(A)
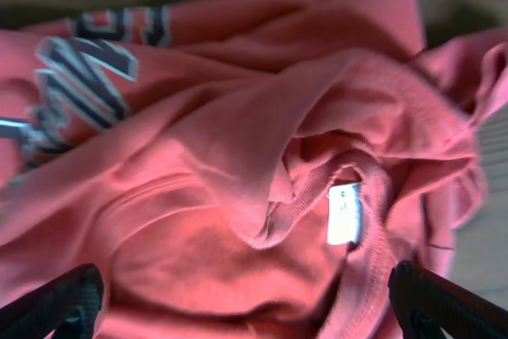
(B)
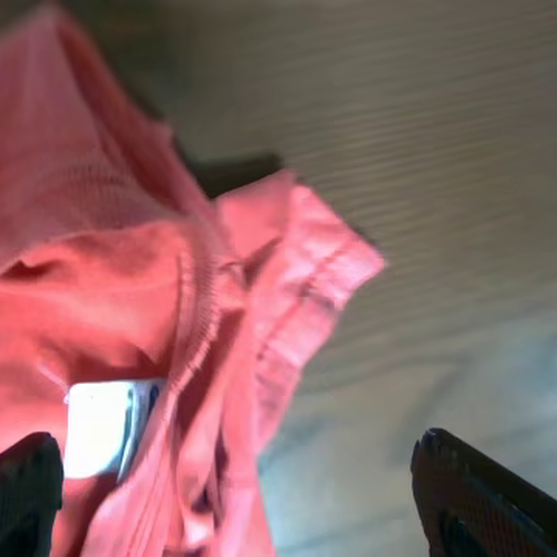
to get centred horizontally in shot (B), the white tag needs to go right.
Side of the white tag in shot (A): right.
